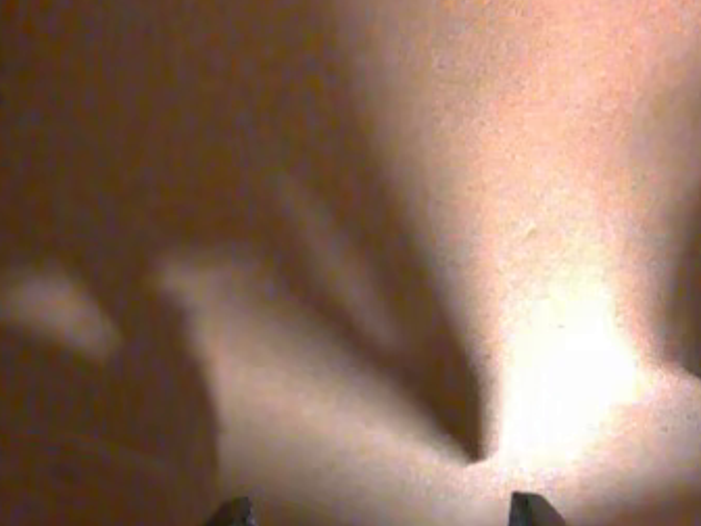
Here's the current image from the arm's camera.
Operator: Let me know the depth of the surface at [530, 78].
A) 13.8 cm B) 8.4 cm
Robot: B) 8.4 cm
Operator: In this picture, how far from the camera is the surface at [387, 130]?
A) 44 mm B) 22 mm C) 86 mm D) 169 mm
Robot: C) 86 mm
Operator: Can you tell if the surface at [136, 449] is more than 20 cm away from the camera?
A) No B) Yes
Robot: A) No
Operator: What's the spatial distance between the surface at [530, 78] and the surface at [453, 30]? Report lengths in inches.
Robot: 0.5 in.
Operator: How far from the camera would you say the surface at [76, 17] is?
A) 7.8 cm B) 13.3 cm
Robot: A) 7.8 cm
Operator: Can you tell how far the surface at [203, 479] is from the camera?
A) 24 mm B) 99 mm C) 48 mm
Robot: B) 99 mm
